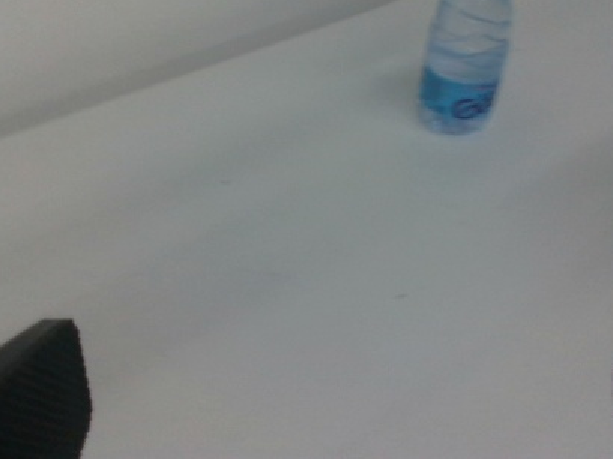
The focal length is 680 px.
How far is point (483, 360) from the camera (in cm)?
44.9
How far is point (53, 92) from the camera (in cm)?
62.8
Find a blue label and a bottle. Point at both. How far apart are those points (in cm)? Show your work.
Blue label: at (462, 101), depth ≈ 55.3 cm
Bottle: at (468, 44), depth ≈ 51.6 cm
Difference across the image ≈ 3.8 cm
Depth difference = 55.3 - 51.6 = 3.7 cm
Distance = √(difference across the image² + depth difference²) = √(3.8² + 3.7²) = 5.3 cm
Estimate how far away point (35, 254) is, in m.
0.495
